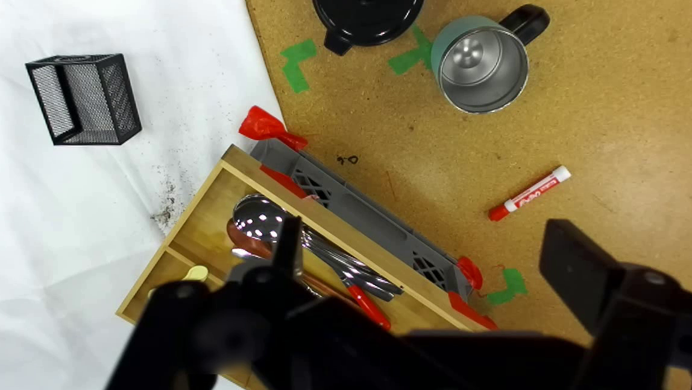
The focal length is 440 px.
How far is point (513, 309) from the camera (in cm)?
71.9
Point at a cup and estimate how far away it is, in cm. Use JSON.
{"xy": [480, 66], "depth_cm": 54.4}
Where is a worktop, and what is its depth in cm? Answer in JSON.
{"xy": [625, 105], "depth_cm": 55.9}
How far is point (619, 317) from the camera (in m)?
0.09
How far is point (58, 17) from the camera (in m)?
0.59
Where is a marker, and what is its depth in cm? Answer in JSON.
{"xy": [531, 194], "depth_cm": 60.6}
